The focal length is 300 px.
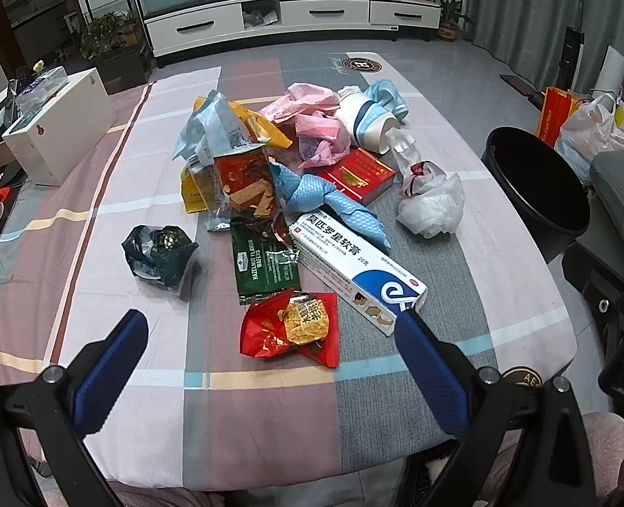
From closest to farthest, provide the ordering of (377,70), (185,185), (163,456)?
(163,456) → (185,185) → (377,70)

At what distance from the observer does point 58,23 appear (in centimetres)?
162.5

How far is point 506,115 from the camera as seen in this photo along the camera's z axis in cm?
123.6

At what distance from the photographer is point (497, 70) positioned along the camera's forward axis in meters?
1.61

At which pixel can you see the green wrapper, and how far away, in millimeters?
(266, 263), 254 millimeters

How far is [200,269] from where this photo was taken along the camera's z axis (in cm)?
27.4

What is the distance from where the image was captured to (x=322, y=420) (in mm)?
207

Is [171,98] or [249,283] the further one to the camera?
[171,98]

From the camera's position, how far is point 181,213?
310 mm

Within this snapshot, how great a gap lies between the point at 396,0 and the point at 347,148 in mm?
2007

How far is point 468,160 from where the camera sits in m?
0.37

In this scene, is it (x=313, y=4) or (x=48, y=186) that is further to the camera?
(x=313, y=4)

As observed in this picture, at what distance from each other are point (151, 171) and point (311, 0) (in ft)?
5.82

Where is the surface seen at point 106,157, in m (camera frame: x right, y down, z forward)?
(-0.313, -0.143, 0.365)

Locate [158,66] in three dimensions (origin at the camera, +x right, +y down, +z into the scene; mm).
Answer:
(-956, -1199, 1468)

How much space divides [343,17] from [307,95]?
70.45 inches

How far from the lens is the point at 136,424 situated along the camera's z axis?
190 millimetres

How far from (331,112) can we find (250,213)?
0.18 metres
